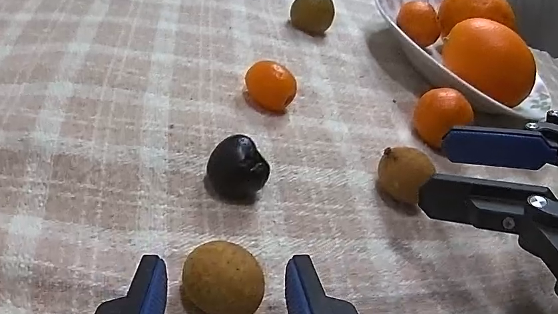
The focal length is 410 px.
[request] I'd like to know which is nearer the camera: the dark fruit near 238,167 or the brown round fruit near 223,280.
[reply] The brown round fruit, I think.
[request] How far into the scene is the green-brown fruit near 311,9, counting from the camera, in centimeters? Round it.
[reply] The camera is 27cm from the green-brown fruit near 311,9.
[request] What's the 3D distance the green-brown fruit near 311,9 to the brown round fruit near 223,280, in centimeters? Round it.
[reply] That's roughly 22cm.
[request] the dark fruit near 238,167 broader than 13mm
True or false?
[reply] true
